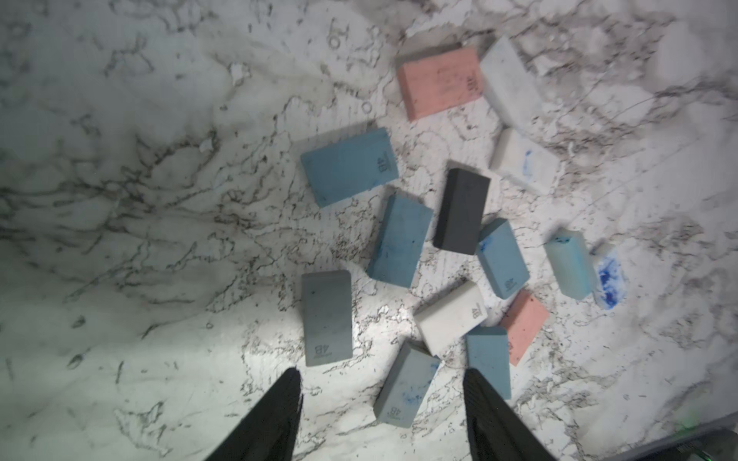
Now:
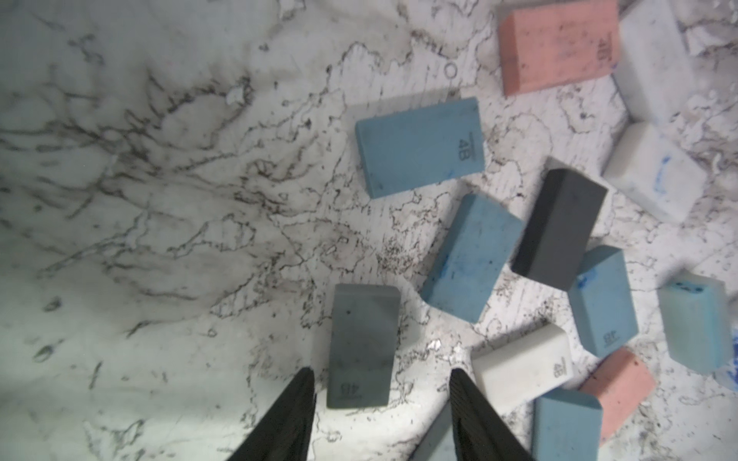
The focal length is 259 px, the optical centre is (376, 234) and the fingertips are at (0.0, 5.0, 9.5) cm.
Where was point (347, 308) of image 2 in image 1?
[311, 290]
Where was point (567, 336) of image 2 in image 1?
[479, 288]
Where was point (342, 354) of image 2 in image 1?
[312, 324]
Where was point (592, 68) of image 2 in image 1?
[465, 96]
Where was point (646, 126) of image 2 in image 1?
[511, 131]
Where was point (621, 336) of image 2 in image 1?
[517, 282]
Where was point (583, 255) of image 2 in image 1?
[483, 227]
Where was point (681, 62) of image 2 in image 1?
[527, 85]
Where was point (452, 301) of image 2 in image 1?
[389, 274]
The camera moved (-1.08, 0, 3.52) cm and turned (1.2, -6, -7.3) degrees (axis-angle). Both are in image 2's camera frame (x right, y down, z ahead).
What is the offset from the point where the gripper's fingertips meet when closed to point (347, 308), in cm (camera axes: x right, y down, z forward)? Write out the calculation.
In image 1: (311, 290)
Lens distortion: small
With the camera's turn undone = (311, 290) rotated by (-1.2, 6, 7.3) degrees = (332, 288)
Shift in y = 288 − 308 = -20 px
Pixels from centre = 288 − 234 = 54 px
Depth = (focal length × move down − pixels from centre × move ahead) / shift = (259 × 0 − 54 × 3.52) / (-20) = (0 − 190.08) / (-20) = -190.08 / (-20) = 9.5 cm
Right of the camera = (x − centre x) × depth / focal length = (347 − 376) × 9.5 / 259 = -1.1 cm
Down from the camera = (y − centre y) × depth / focal length = (308 − 234) × 9.5 / 259 = 2.7 cm
Offset = (right, down, depth) − fingertips = (-1.1, 2.7, 9.5) − (0.0, 5.0, 9.5) = (-1.1, -2.3, 0.0) cm
Would closing now pinch that exact spot? no
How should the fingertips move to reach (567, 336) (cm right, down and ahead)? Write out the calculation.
In image 1: (479, 288)
Lens distortion: small
With the camera's turn undone = (479, 288) rotated by (-1.2, 6, 7.3) degrees = (504, 312)
Shift in x = 504 − 567 = -63 px
Pixels from centre = 504 − 376 = 128 px
Depth = (focal length × move right − pixels from centre × move ahead) / shift = (259 × (-1.08) − 128 × 3.52) / (-63) = (-279.72 − 450.56) / (-63) = -730.28 / (-63) = 11.6 cm
Right of the camera ≈ 8.5 cm
Down from the camera ≈ 4.3 cm
Offset = (right, down, depth) − fingertips = (8.5, 4.3, 11.6) − (0.0, 5.0, 9.5) = (8.5, -0.7, 2.1) cm
Would closing now pinch that exact spot? no
